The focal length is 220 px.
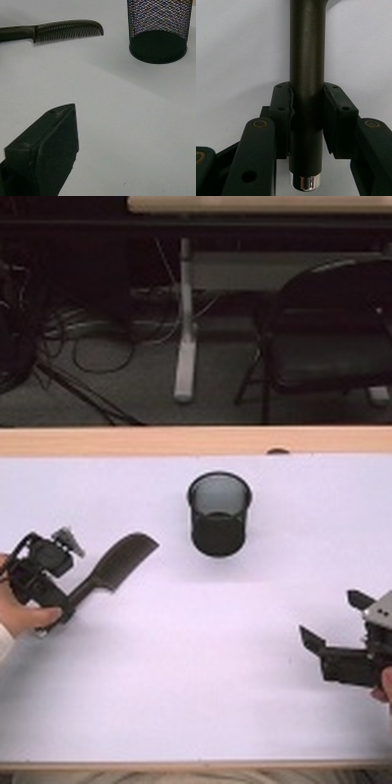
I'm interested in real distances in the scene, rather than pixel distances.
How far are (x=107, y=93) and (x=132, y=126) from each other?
5.7 centimetres

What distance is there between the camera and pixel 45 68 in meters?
0.31

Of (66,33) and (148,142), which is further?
(66,33)

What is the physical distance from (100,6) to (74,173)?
35.3 cm

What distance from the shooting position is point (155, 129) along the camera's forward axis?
20.9 centimetres

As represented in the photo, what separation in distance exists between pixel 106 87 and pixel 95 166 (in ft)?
0.33

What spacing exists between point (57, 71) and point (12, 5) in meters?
0.26

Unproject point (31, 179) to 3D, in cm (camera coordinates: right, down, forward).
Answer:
(-1.8, 2.3, 6.7)

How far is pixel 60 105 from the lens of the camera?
0.835 ft

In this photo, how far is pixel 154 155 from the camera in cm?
18.9

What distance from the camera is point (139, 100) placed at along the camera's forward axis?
0.24 meters

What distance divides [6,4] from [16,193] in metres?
0.50

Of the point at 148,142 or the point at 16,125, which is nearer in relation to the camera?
the point at 148,142

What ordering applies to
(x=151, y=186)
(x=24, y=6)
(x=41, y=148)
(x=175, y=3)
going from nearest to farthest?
1. (x=41, y=148)
2. (x=151, y=186)
3. (x=175, y=3)
4. (x=24, y=6)

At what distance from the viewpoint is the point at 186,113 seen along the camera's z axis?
217 mm

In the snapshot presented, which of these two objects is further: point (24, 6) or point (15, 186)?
point (24, 6)

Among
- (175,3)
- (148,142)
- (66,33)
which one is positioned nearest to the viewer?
(148,142)

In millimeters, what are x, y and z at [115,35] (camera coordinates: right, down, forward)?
(28, -98, 352)

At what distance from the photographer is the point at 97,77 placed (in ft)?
0.92

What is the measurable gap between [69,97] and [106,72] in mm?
59

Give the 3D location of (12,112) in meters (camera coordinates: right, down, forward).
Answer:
(-0.088, 0.015, 0.257)

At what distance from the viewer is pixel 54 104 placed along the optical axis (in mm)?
258

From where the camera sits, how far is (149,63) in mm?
287
